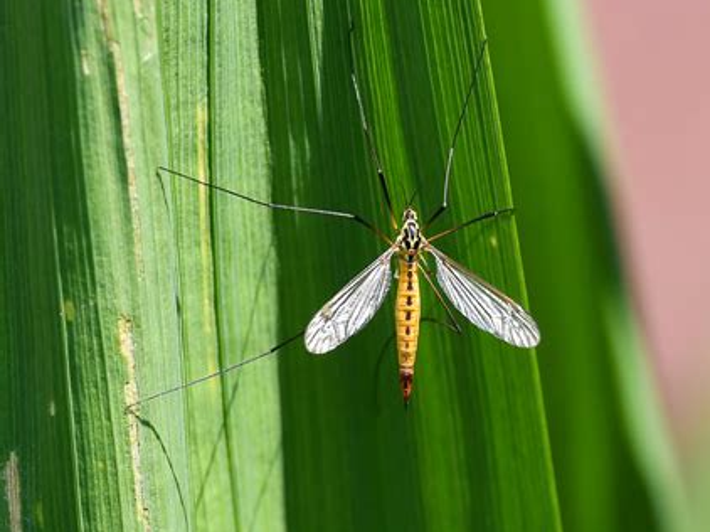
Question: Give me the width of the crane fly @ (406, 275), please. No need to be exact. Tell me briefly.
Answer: The crane fly @ (406, 275) measures 35 millimeters across.

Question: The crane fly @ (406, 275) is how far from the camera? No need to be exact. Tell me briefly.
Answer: The depth of the crane fly @ (406, 275) is 148 millimeters.

